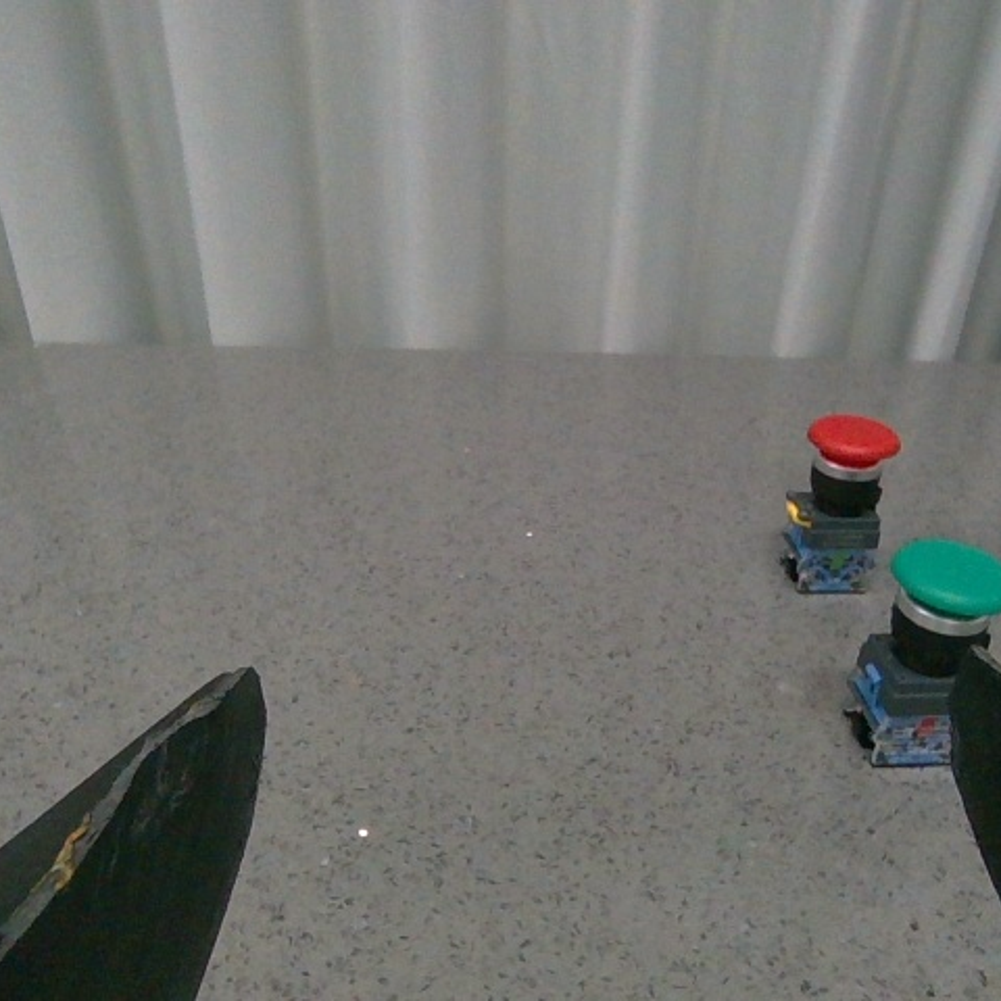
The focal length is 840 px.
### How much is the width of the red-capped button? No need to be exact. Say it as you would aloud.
thirty-seven millimetres

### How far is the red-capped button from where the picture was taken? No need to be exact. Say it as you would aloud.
three hundred fifty-seven millimetres

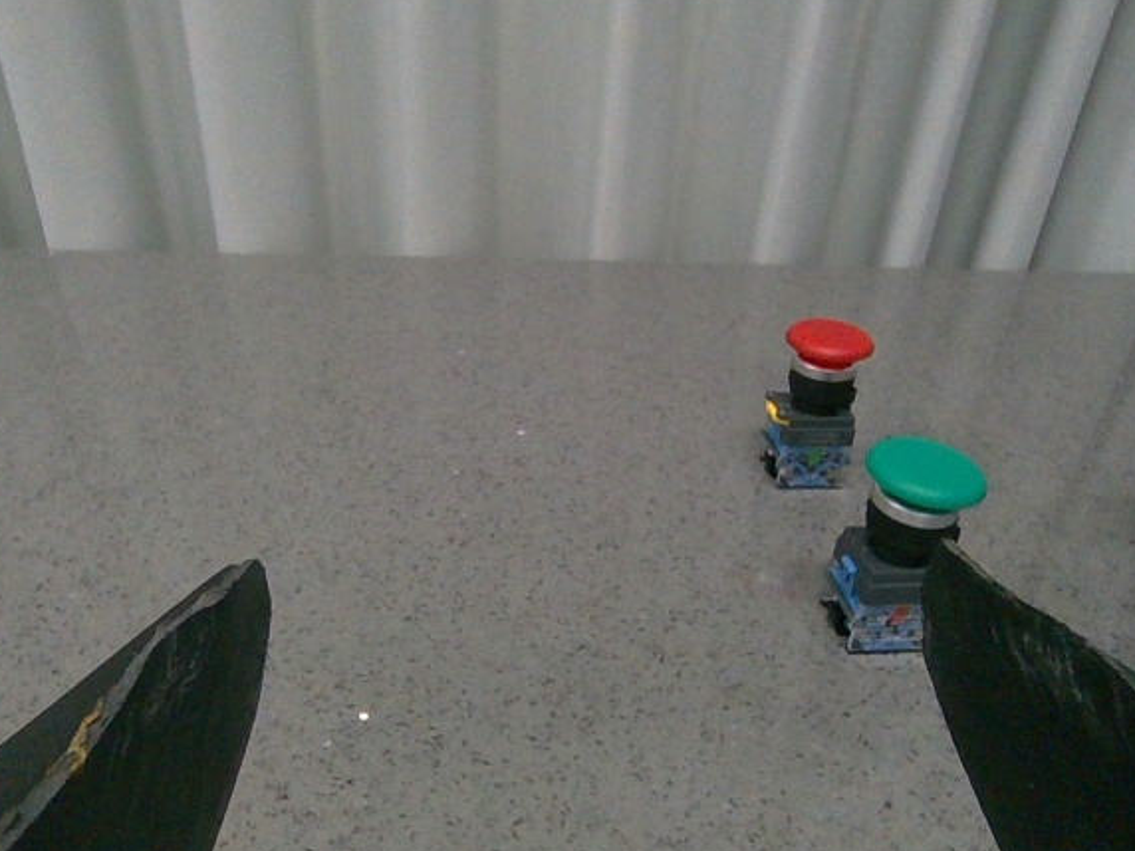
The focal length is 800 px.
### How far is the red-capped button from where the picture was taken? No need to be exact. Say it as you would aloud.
three hundred fifty-seven millimetres

